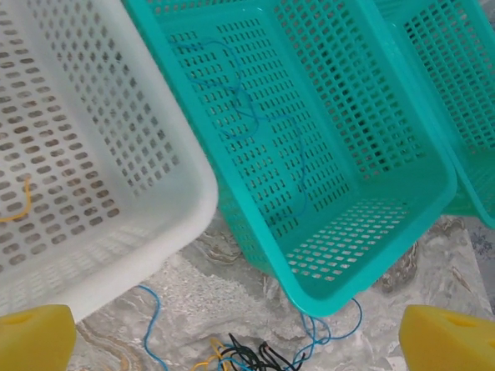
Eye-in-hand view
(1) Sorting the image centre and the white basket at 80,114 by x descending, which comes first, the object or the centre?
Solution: The centre
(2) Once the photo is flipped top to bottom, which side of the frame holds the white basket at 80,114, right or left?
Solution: Left
